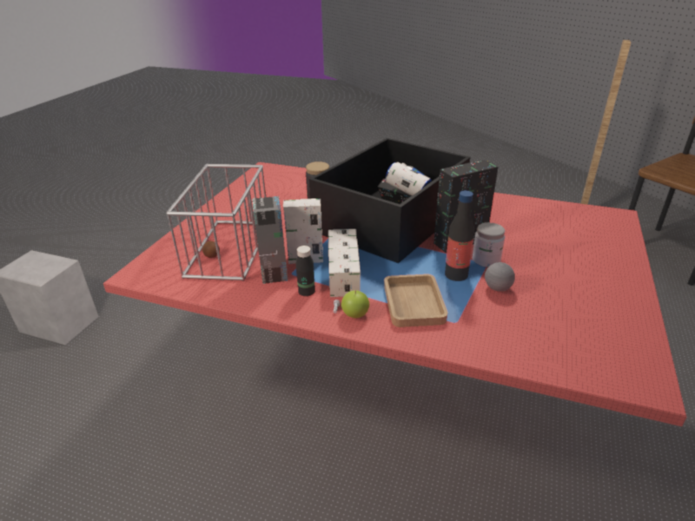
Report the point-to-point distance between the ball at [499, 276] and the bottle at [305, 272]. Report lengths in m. 0.46 meters.
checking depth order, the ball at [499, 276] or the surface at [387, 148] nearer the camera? The ball at [499, 276].
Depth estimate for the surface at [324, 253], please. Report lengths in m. 1.42 meters.
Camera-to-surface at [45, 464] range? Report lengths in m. 1.71 meters.
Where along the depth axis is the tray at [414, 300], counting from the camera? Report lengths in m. 1.23 meters.
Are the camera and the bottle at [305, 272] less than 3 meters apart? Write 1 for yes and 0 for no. 1
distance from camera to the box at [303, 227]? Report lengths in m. 1.32 meters.
